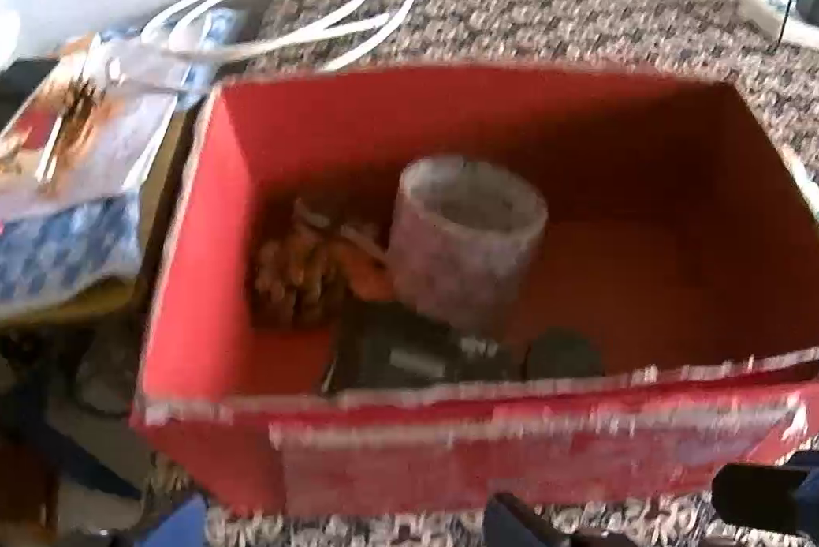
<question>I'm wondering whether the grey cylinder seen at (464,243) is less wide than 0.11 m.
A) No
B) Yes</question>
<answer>B</answer>
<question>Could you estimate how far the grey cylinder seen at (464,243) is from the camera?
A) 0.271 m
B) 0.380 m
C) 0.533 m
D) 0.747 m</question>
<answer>A</answer>
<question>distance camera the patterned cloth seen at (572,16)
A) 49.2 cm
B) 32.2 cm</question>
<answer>A</answer>
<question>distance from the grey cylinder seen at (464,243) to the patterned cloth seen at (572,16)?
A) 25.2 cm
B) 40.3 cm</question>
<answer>B</answer>
